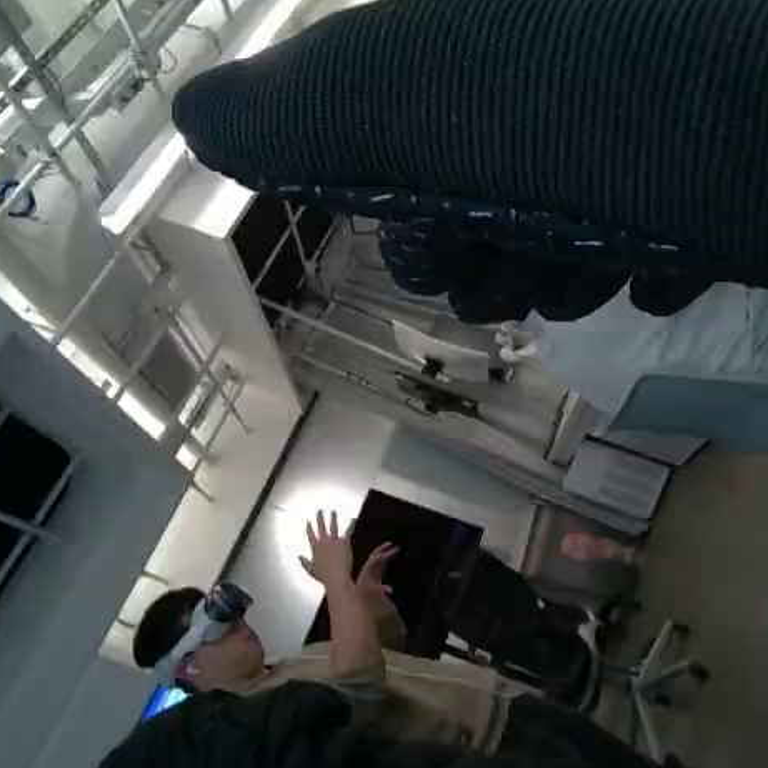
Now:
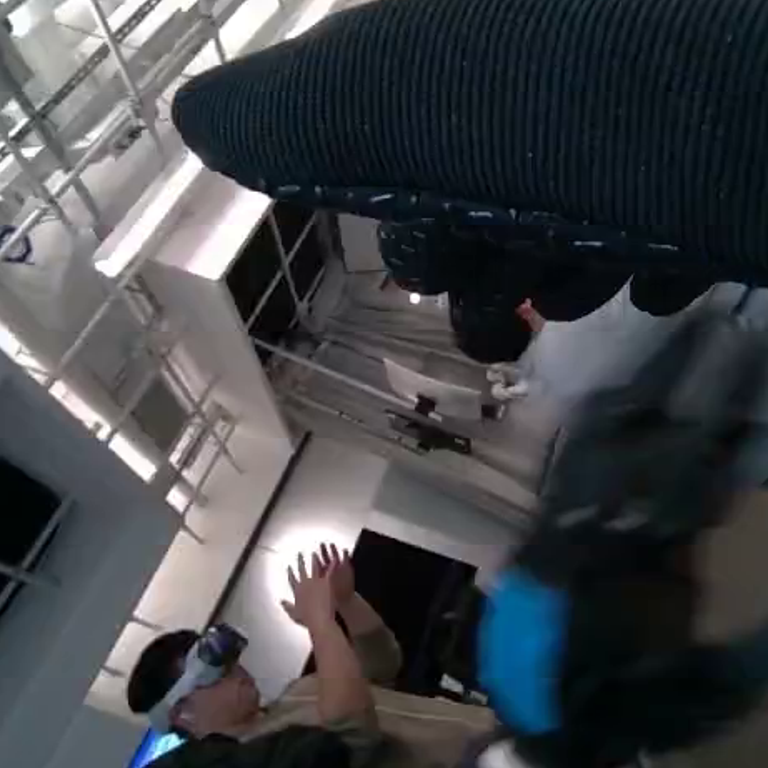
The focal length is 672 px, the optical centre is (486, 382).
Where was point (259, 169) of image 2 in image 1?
on the gripper
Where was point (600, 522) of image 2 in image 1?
moved
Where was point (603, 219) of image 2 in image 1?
on the gripper
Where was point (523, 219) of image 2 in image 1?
on the gripper
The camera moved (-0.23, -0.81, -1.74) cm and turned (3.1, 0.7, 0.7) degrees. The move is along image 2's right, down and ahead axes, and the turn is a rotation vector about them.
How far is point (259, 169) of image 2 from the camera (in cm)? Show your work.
Match in image 1: it moves with the camera, so can't triangulate
Estimated depth ≈ 8.9 cm
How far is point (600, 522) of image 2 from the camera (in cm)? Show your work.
Match in image 1: it moved, so can't triangulate
Estimated depth ≈ 18.4 cm
